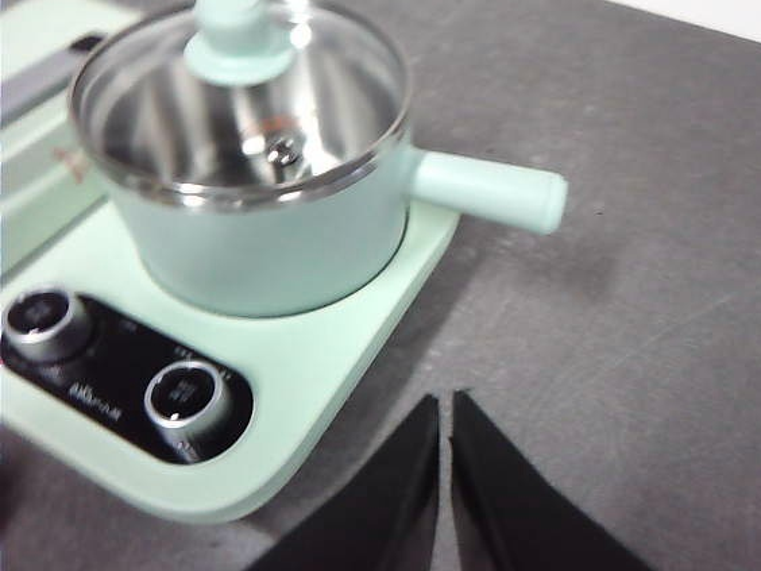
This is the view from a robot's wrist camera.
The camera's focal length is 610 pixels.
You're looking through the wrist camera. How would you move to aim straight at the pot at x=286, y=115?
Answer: left 7.8 centimetres and up 3.3 centimetres
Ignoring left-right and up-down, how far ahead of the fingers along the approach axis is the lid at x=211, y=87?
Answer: 20.1 centimetres
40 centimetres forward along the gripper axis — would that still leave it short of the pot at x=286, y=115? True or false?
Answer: false
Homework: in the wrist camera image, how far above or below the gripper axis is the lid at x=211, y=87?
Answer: up 4.7 centimetres
